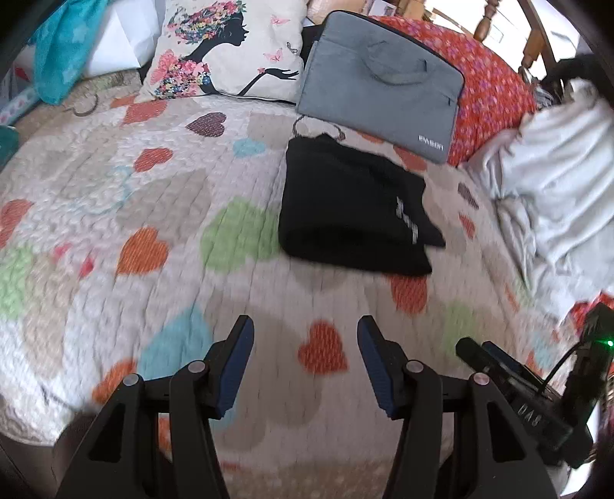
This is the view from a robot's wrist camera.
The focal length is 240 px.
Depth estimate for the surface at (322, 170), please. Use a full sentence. The surface at (322, 170) has a depth from the camera of 23.5 cm.
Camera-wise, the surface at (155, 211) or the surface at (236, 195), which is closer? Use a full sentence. In the depth comparison of the surface at (155, 211) and the surface at (236, 195), the closer one is the surface at (155, 211).
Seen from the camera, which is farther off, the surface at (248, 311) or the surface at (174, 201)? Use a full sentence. From the camera's viewpoint, the farther of the surface at (248, 311) and the surface at (174, 201) is the surface at (174, 201).
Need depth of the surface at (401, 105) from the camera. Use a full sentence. The surface at (401, 105) lies at roughly 40.5 cm from the camera.
